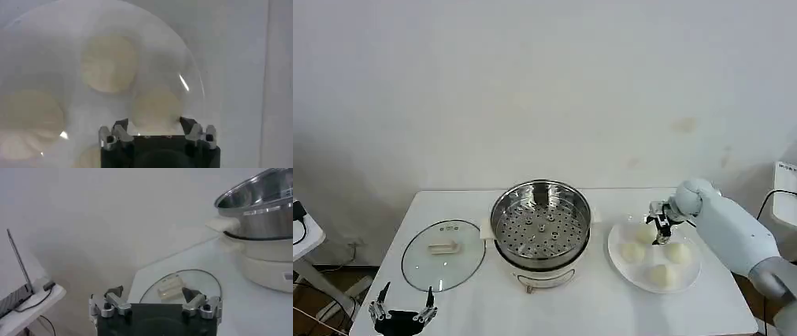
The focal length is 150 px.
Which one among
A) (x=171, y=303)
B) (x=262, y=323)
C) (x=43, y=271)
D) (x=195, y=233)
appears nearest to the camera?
(x=262, y=323)

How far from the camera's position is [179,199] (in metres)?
0.656

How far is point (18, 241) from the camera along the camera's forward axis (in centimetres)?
85.3

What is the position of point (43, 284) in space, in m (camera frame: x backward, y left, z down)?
(-0.643, 0.440, 0.140)

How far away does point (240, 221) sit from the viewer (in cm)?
30.4

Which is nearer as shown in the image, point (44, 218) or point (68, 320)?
point (44, 218)

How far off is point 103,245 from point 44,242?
13.72 inches

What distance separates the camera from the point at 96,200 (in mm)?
702

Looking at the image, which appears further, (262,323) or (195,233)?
(195,233)

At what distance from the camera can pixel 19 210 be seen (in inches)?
30.27

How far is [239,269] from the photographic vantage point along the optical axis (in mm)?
465

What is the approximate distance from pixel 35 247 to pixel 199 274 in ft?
2.906

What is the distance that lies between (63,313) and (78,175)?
0.931m

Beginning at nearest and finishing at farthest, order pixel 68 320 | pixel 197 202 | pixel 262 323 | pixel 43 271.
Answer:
pixel 262 323 → pixel 197 202 → pixel 43 271 → pixel 68 320

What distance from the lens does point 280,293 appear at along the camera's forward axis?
34.4 cm

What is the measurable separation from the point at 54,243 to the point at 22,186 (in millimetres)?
299

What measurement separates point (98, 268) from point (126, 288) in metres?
0.203

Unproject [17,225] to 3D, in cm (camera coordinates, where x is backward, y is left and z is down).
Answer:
(-80.9, 69.0, -14.3)

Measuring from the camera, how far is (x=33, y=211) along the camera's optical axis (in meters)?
0.763

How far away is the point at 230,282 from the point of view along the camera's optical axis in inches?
17.43

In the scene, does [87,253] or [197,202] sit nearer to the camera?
[197,202]

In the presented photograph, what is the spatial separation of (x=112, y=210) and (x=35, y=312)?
496 millimetres

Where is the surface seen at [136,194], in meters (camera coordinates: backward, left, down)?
(-0.668, 0.041, -0.257)
